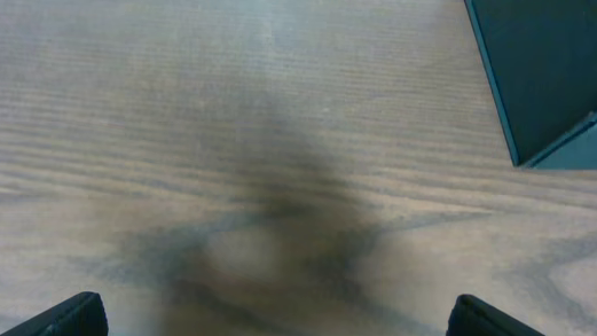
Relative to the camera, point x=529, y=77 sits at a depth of 0.228 metres.
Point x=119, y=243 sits 0.189 metres from the camera.
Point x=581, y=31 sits 0.194 metres from the camera.
